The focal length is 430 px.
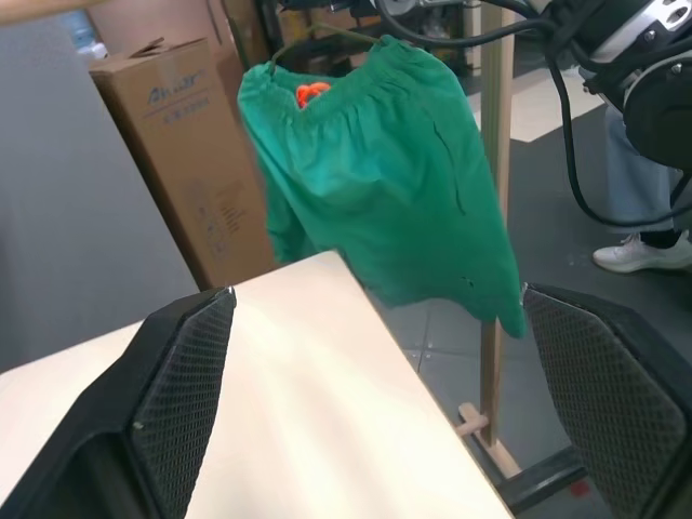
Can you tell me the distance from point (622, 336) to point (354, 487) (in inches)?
9.94

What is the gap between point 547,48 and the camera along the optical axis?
0.909ft

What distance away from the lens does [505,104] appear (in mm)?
469

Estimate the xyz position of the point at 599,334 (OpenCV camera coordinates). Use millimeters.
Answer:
(45, 13, 75)

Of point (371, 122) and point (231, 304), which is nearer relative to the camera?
point (231, 304)

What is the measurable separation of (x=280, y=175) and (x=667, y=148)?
1.198 ft

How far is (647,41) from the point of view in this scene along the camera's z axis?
254mm

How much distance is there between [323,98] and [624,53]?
0.279m

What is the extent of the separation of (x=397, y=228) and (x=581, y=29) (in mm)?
263

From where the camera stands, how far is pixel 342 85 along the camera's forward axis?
0.447m

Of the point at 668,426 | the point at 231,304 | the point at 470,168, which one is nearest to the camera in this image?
the point at 668,426

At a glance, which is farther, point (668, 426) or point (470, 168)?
point (470, 168)

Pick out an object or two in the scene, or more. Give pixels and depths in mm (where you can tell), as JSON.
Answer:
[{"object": "cardboard box", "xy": [178, 141]}, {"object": "teal-green shorts", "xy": [377, 184], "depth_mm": 444}]

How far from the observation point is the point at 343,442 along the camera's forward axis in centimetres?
30.6

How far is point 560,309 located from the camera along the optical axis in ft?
0.287

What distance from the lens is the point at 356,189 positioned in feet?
1.476

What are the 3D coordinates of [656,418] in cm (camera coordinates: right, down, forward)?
(4.5, 2.3, 6.2)

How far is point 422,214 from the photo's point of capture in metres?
0.461
